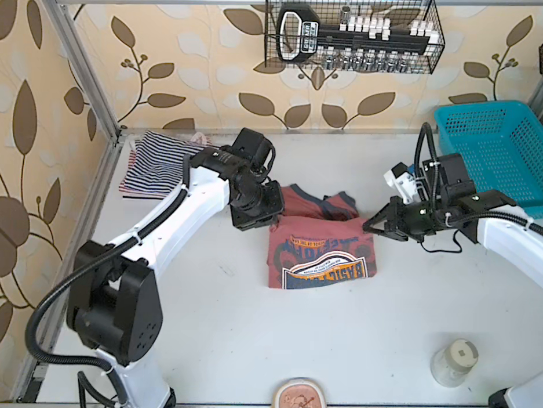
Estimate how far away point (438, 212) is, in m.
0.724
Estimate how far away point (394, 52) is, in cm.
87.2
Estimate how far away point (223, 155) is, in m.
0.637
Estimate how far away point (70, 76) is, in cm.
106.9
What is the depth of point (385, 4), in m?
0.936
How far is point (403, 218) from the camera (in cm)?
76.5
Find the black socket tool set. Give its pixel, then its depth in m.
(357, 43), 0.845 m
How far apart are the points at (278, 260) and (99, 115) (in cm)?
69.2
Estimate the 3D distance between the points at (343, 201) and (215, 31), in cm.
51.5
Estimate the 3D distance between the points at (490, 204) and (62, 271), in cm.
93.8
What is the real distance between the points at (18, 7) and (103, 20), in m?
0.183
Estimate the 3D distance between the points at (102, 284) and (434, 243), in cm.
74.8
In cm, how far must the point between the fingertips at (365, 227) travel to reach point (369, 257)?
7.1
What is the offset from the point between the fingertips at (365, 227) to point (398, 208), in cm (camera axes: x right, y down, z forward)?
4.4, -4.5, -8.7
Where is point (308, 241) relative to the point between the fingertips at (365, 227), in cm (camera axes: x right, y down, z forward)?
-11.6, 2.6, -2.2
